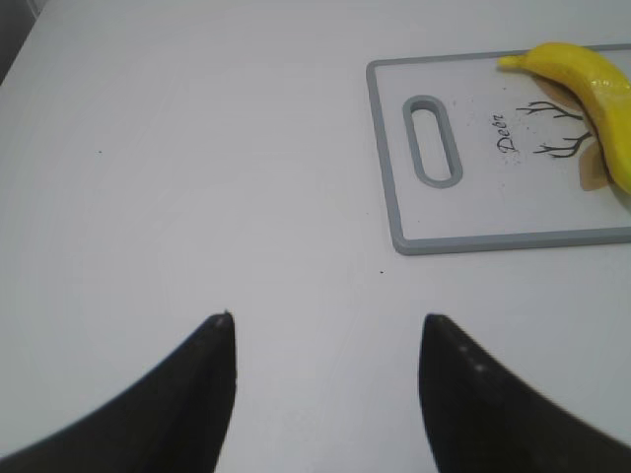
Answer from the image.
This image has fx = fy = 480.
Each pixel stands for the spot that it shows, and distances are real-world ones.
Operator: What's the length of the vector from the point at (340, 103) to the point at (264, 237)?
Robot: approx 16.6 cm
Operator: Please report the distance between the lens and the point at (358, 244).
Robot: Close to 38.7 cm.
Operator: Find out if the point at (163, 304) is farther than 20 cm from the camera
Answer yes or no.
Robot: Yes.
